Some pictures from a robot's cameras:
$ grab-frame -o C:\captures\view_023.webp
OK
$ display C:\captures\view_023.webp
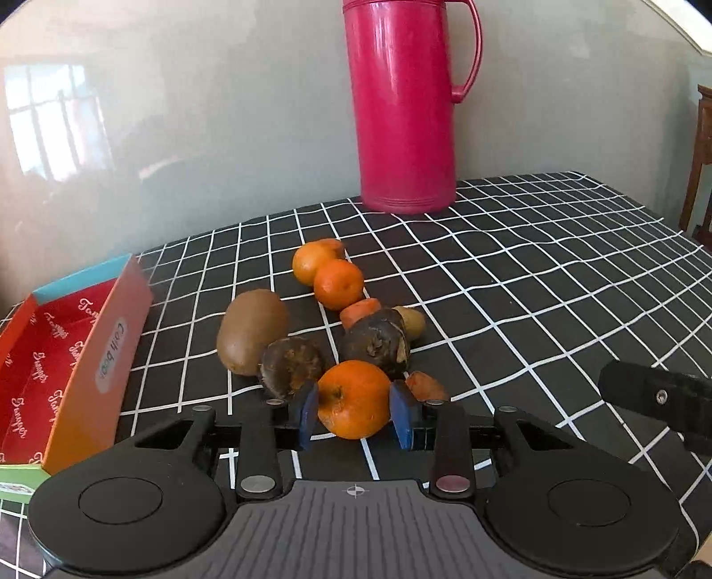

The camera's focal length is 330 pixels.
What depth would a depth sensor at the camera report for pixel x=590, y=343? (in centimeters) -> 20.6 centimeters.
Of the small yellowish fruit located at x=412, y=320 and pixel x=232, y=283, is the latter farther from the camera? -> Yes.
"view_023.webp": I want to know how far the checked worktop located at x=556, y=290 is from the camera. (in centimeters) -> 25.7 centimeters.
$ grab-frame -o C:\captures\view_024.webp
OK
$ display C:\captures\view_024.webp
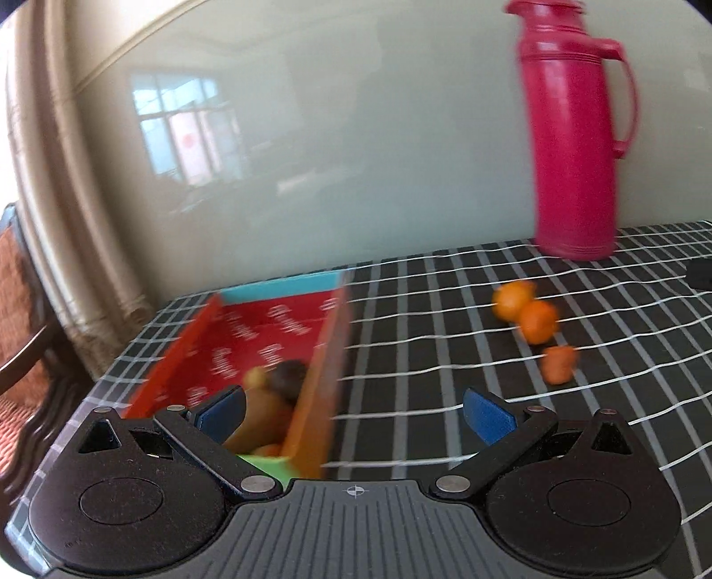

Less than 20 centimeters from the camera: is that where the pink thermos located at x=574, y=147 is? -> No.
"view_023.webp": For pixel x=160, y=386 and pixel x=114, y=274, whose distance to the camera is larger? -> Pixel x=114, y=274.
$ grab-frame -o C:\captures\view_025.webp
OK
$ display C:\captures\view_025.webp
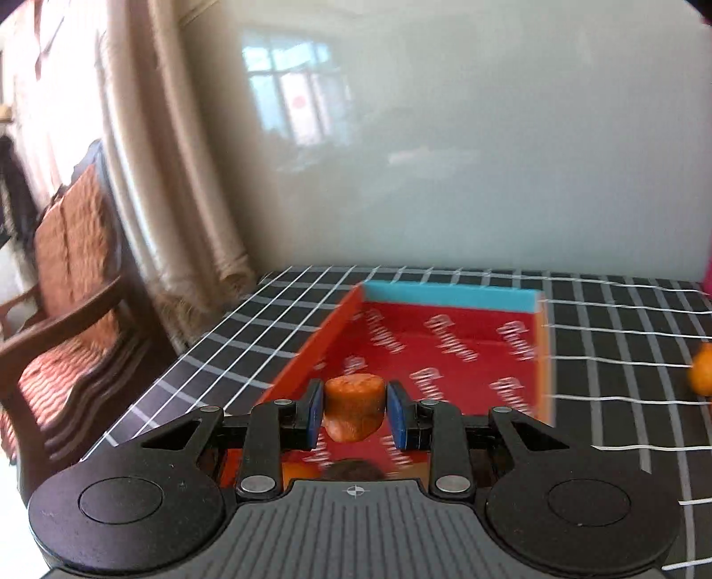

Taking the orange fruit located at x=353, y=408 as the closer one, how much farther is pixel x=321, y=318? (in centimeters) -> 26.0 centimeters.
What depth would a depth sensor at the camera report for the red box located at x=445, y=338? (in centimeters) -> 30.5 centimeters.
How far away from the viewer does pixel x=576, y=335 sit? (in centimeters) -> 26.8 centimeters.
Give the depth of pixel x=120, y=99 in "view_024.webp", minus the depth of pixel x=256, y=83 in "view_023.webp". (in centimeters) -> 7.5 centimeters.
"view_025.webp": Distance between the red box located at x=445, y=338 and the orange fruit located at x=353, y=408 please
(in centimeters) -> 19.5 centimeters.
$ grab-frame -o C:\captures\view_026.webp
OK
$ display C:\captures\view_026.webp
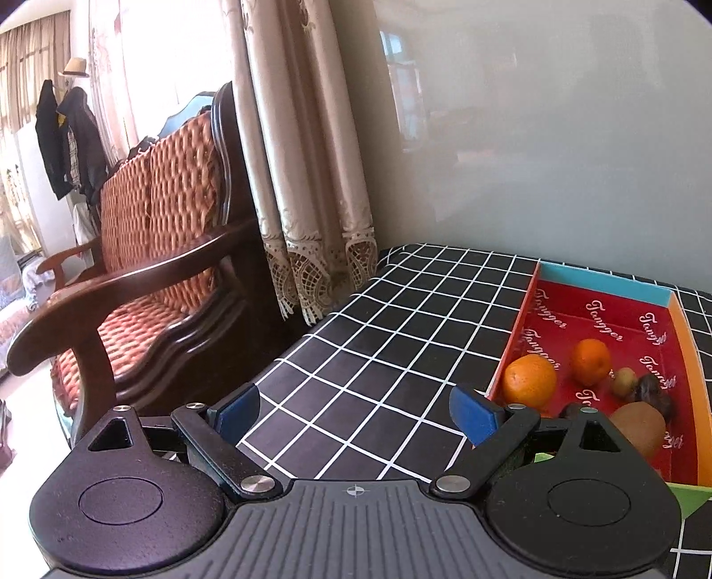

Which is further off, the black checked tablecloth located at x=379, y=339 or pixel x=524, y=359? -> The black checked tablecloth located at x=379, y=339.
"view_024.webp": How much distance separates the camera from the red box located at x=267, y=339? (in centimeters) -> 38.4 centimeters.
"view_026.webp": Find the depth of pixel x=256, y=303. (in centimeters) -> 69.8 centimeters.
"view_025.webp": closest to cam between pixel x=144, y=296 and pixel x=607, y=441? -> Pixel x=607, y=441.
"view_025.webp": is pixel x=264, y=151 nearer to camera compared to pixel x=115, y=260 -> Yes.
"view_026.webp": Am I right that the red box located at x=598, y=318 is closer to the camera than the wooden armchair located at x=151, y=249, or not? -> Yes.
